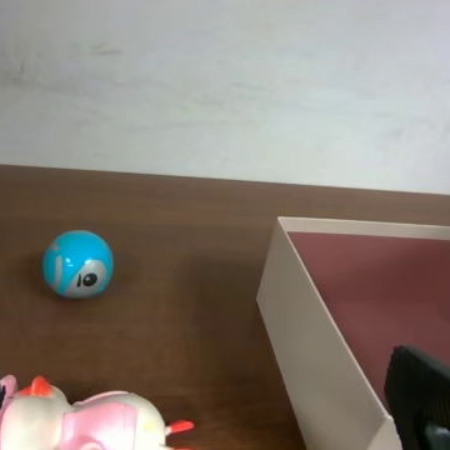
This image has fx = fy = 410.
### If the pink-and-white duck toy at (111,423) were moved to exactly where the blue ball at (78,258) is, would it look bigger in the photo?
no

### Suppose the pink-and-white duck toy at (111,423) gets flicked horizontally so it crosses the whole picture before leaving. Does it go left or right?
right

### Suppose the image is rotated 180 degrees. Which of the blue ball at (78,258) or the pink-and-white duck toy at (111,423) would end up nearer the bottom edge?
the blue ball

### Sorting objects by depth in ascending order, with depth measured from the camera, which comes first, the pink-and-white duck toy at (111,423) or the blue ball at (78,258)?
the pink-and-white duck toy

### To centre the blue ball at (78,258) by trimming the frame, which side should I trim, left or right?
right

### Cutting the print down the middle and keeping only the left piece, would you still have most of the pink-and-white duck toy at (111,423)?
yes

